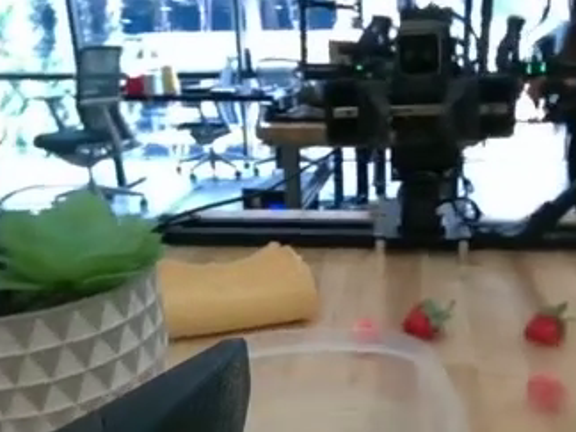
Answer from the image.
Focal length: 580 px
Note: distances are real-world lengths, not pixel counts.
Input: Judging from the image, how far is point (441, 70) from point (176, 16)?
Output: Approximately 3.38 metres
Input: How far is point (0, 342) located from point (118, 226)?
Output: Approximately 0.10 metres
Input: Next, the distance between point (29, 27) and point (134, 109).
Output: Approximately 0.81 metres
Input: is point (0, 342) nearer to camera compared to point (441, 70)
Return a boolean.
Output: True
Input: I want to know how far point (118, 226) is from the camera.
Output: Approximately 0.36 metres
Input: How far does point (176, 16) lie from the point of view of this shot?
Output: Approximately 3.68 metres
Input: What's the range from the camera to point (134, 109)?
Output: Approximately 3.69 metres
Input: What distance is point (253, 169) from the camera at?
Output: Approximately 3.65 metres
